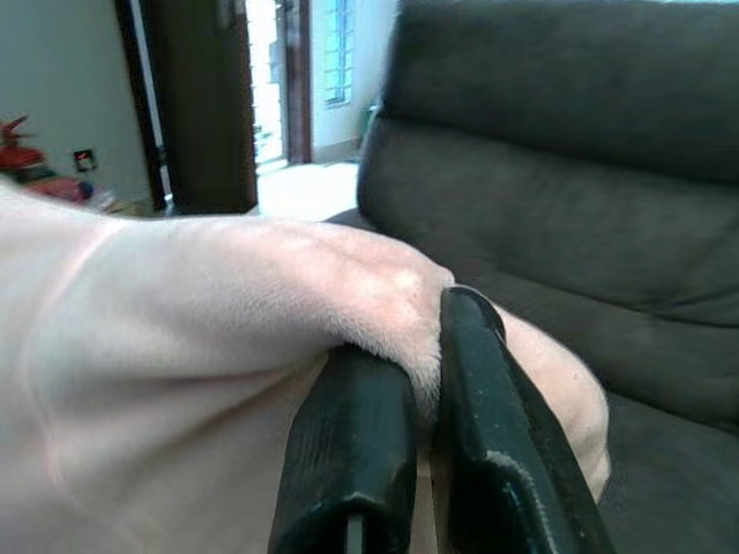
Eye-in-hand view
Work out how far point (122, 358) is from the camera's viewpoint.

approximately 9.0 centimetres

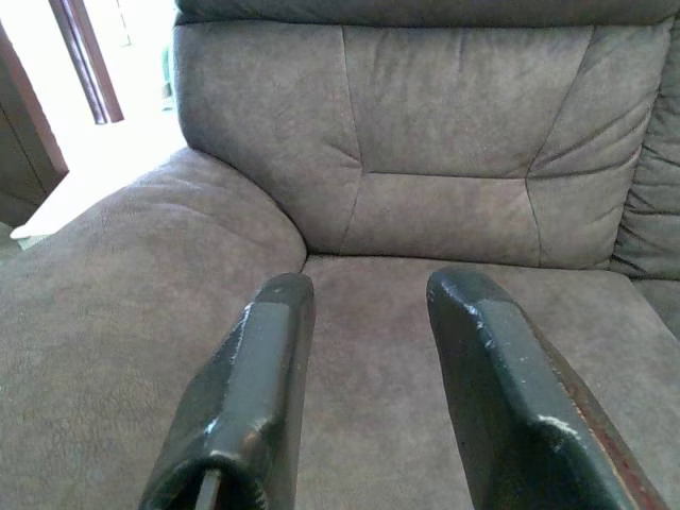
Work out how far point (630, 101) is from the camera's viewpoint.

approximately 54.0 centimetres

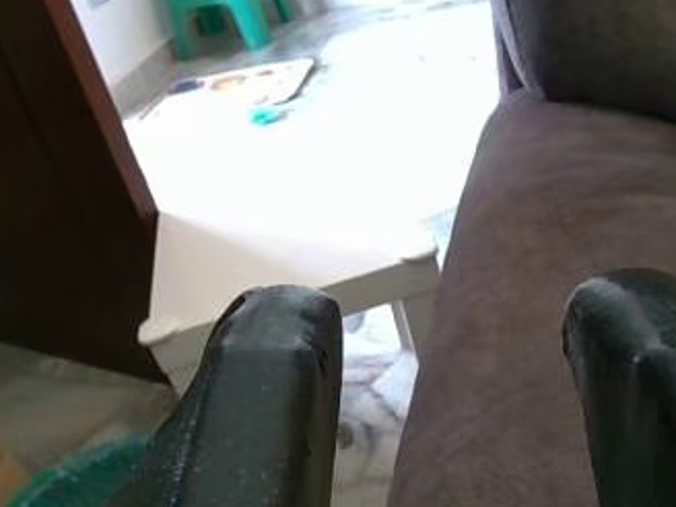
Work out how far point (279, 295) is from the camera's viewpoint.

approximately 9.6 centimetres

